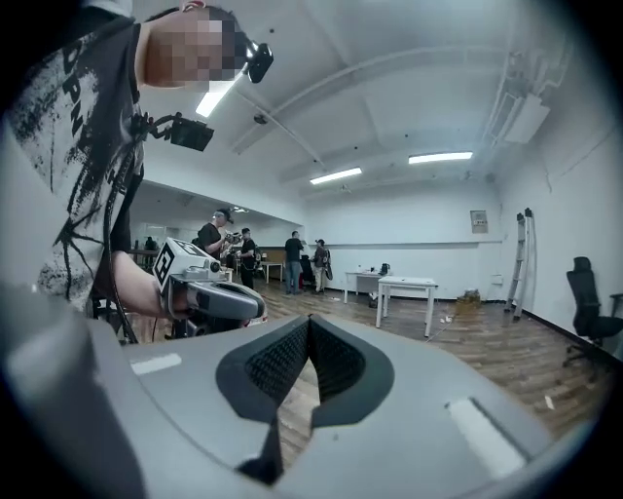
Pixel 394,135 closer than 1 m to the lens?
A: No
B: Yes
Answer: A
Pixel 435,280 closer than 1 m to the lens?
A: No
B: Yes
Answer: A
Pixel 432,203 closer than 1 m to the lens?
A: No
B: Yes
Answer: A
